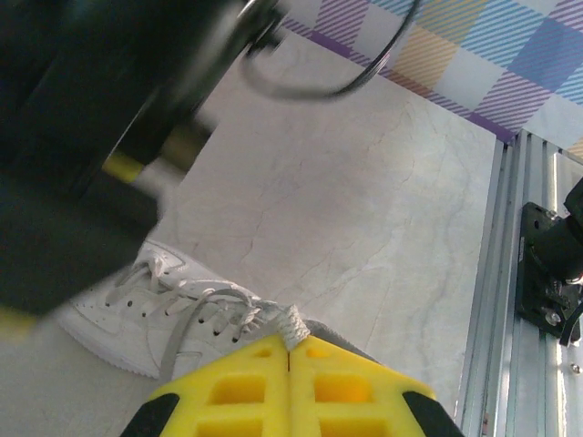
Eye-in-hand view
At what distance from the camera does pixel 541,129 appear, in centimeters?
It's 63.6 cm away.
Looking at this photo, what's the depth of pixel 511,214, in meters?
That's 0.499 m.
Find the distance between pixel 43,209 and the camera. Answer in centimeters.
Roughly 8.0 cm.
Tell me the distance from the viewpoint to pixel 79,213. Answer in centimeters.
About 8.5 cm from the camera.
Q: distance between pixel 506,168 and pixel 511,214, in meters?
I'd say 0.124 m.
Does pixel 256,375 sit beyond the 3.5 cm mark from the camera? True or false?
true
